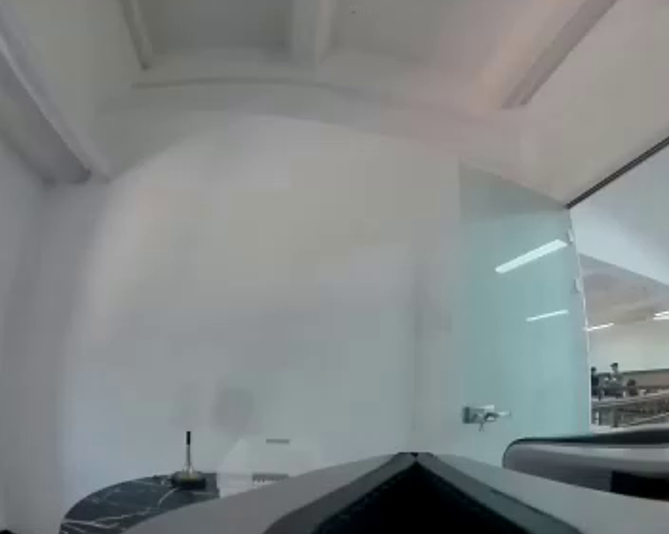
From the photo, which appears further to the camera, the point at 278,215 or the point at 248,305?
the point at 278,215

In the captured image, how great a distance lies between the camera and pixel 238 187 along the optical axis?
1.435 metres

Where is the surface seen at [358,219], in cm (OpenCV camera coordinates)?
(11.1, -23.2, 140.7)

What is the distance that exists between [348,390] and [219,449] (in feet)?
1.947

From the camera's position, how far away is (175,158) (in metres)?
1.483

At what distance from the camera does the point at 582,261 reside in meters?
1.694

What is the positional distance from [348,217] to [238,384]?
2.938 ft

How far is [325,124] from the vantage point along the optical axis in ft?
5.265

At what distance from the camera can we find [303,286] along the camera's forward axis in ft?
4.214

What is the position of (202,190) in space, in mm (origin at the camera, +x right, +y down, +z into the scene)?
(-651, -375, 1421)

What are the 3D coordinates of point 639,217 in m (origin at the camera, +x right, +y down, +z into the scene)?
(2.859, -0.621, 1.801)

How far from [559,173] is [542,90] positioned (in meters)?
0.894

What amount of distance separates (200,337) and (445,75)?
8.083 ft

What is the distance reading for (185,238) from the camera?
52.58 inches

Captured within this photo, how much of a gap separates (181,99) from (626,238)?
11.804 ft

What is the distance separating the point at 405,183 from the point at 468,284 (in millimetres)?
643

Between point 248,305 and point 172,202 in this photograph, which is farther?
point 172,202

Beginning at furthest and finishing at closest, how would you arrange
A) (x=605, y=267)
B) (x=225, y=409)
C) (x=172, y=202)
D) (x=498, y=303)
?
(x=605, y=267) > (x=172, y=202) > (x=498, y=303) > (x=225, y=409)

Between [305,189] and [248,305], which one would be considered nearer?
[248,305]

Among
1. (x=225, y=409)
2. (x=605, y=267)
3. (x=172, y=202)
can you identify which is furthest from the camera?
(x=605, y=267)

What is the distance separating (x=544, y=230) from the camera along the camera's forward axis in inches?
54.31

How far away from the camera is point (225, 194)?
1.418 meters

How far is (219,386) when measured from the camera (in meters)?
1.129
